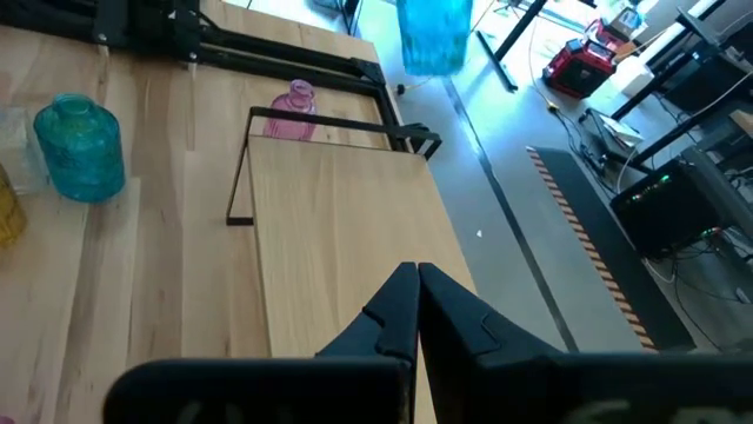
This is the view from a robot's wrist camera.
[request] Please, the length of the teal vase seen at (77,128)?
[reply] 11.2cm
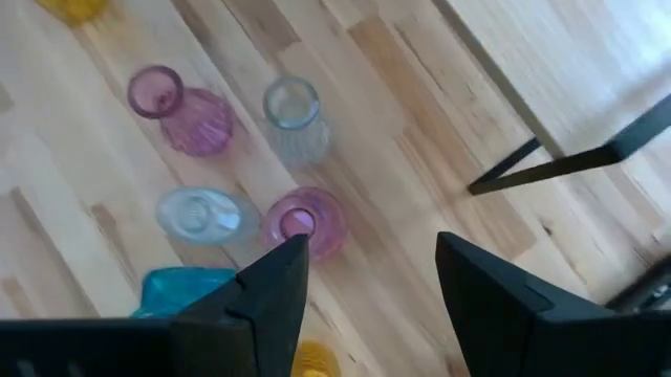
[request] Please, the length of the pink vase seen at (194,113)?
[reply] 9.2cm
